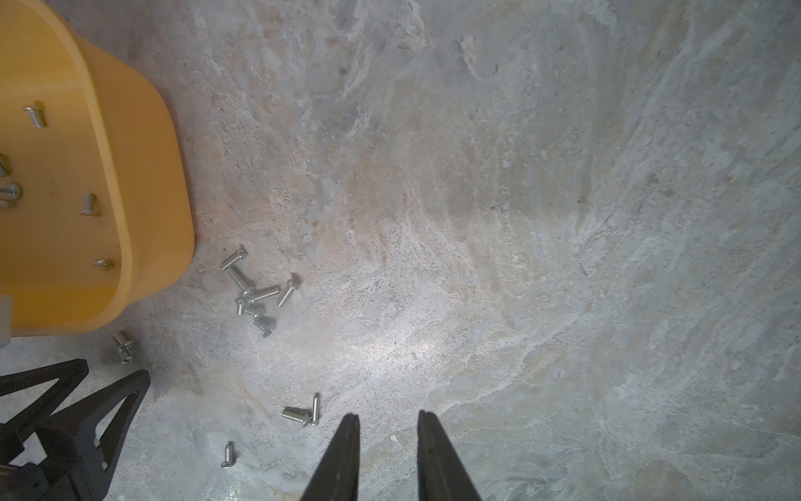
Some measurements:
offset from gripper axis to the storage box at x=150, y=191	left 14.3 centimetres, up 5.0 centimetres
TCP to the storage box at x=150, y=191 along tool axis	10.4 centimetres
